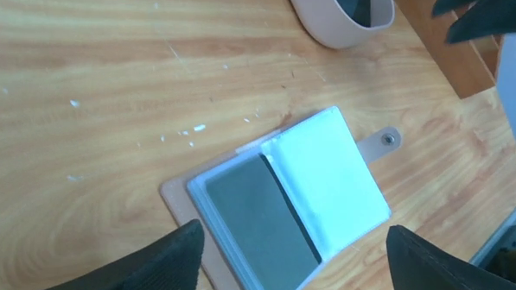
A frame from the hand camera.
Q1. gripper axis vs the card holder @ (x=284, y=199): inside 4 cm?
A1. nope

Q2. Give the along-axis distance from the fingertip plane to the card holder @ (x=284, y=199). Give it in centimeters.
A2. 7.4 cm

